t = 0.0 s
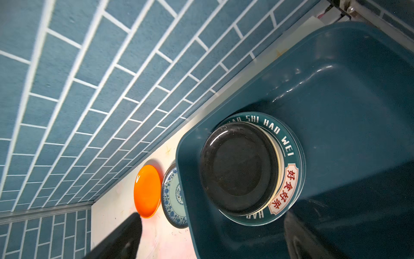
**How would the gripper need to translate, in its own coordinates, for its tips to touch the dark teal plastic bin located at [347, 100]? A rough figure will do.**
Right: 210 millimeters; up: 32 millimeters; forward: 156 millimeters.

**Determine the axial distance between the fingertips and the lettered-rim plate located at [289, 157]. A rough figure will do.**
122 millimeters.

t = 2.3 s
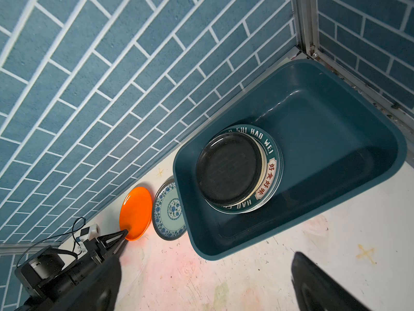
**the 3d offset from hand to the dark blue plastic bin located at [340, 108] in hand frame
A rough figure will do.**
Right: 244 millimeters; up: 30 millimeters; forward: 250 millimeters.

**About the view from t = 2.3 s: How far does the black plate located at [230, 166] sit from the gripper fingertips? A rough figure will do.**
284 millimeters.

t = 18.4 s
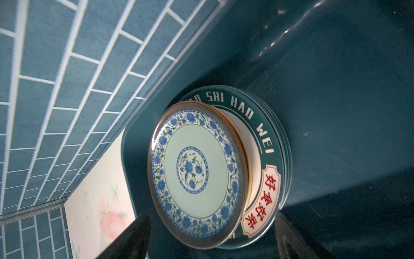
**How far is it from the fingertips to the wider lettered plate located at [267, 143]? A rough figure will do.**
85 millimeters.

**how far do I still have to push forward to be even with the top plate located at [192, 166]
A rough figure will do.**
84 millimeters.

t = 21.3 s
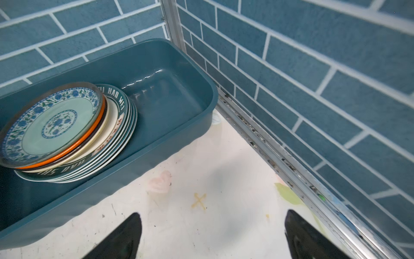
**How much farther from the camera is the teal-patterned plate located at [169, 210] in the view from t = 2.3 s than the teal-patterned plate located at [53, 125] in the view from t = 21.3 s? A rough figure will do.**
248 millimeters.

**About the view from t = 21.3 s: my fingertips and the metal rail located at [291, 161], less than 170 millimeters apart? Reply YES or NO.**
NO.

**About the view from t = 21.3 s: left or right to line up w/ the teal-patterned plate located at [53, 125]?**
Left.

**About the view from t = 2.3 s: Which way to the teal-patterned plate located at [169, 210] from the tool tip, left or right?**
Left.

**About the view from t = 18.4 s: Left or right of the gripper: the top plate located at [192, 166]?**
Left.

